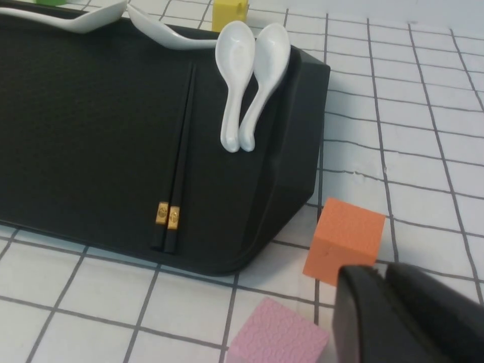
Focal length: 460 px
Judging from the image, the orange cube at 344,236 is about 4.9 cm long.
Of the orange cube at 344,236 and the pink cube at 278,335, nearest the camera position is the pink cube.
